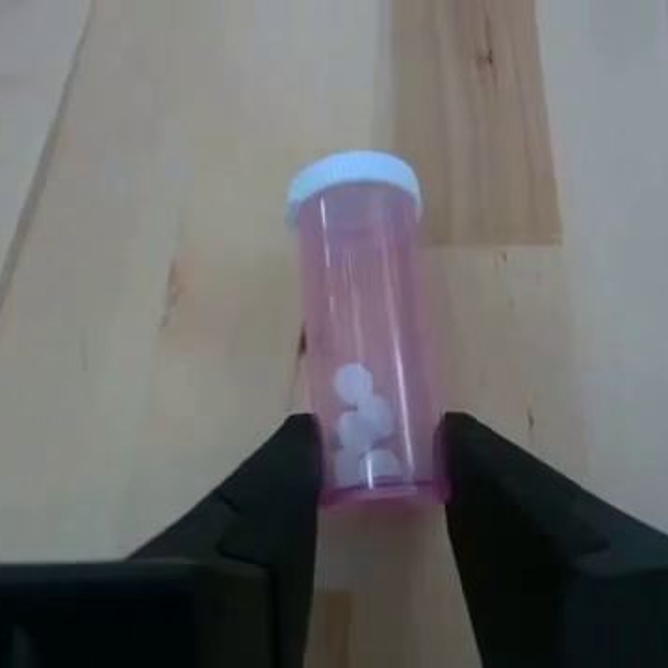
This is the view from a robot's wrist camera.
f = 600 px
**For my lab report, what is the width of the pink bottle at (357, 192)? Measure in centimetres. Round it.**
2 cm

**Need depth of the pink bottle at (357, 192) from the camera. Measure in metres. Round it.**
0.11 m

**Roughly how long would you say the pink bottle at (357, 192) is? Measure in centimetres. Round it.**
6 cm

